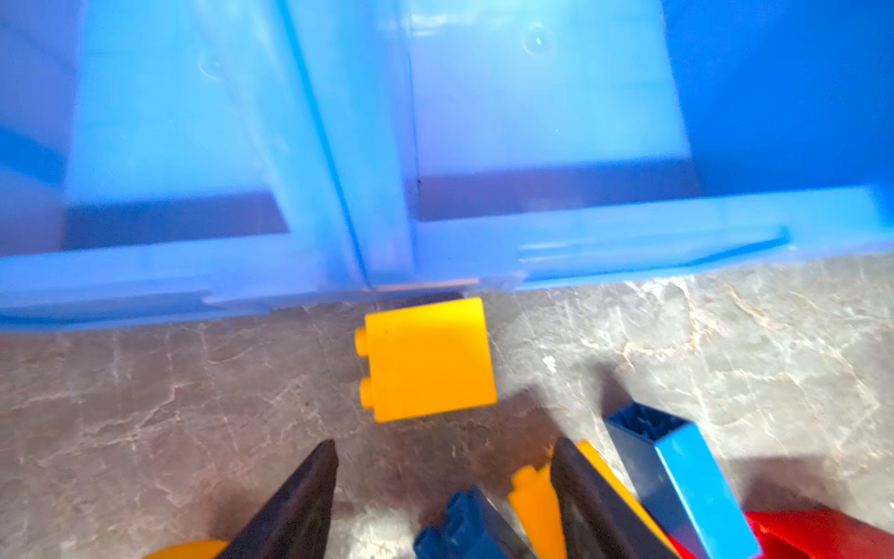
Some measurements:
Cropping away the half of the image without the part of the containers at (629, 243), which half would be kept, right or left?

Right

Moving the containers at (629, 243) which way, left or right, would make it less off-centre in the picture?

Left

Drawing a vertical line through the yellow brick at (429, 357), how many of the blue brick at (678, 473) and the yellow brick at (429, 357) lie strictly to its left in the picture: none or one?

None

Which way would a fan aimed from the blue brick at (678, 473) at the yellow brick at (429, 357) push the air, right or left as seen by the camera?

Left

